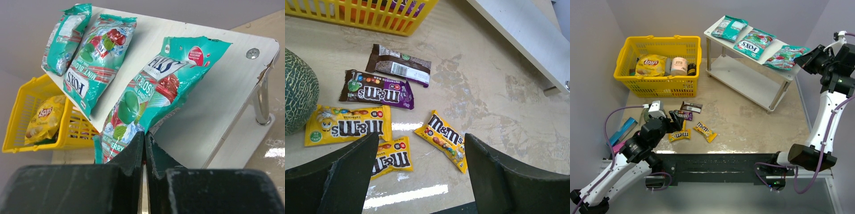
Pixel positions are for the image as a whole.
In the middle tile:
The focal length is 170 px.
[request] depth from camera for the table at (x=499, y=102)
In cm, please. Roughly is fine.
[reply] 45 centimeters
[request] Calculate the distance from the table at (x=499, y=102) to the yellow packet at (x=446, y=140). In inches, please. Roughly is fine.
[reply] 8 inches
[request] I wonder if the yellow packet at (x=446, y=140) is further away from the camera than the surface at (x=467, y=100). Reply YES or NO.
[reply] NO
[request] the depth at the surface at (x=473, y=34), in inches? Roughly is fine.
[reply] 19 inches
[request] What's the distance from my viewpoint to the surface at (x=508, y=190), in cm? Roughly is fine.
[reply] 7 centimeters
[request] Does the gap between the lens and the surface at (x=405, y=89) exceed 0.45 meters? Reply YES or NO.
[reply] NO
